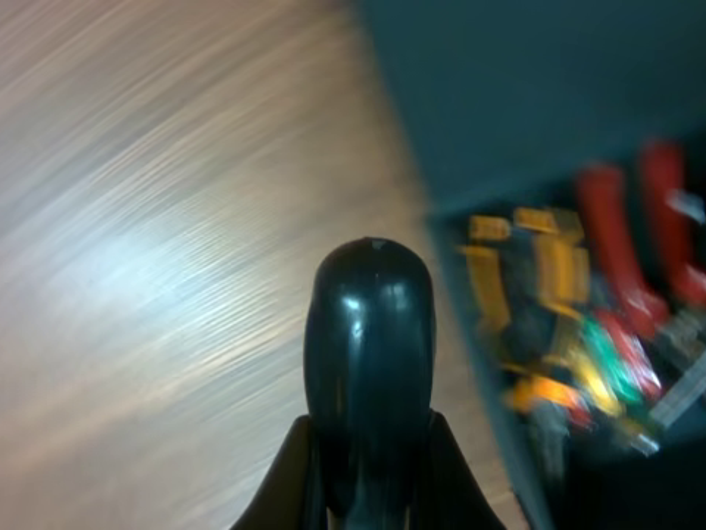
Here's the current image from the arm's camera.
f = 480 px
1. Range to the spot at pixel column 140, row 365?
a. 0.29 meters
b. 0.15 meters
a
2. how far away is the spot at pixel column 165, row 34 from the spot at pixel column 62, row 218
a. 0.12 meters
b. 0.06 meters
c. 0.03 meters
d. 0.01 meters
a
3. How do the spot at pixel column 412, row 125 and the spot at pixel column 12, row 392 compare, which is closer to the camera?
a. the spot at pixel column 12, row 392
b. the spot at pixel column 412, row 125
b
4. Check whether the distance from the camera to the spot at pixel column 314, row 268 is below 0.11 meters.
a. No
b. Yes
a
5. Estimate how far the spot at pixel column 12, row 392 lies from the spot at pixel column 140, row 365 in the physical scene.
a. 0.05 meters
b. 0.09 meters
b
